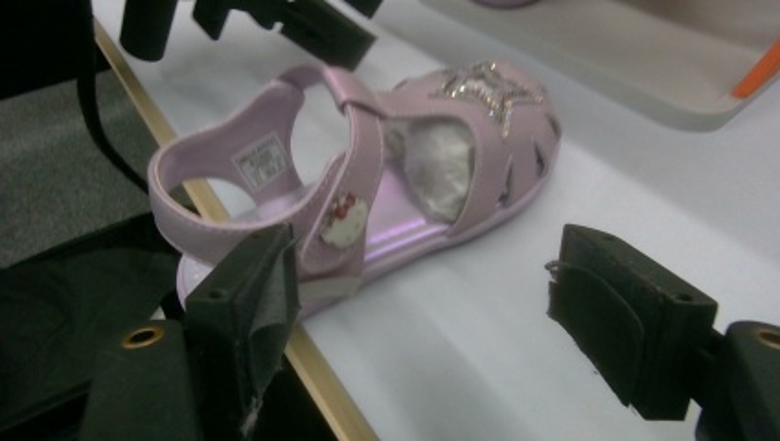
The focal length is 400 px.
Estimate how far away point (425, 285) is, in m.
0.160
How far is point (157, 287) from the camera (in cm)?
27.7
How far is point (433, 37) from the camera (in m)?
0.281
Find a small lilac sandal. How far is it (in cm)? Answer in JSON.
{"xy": [400, 201], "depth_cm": 16.4}
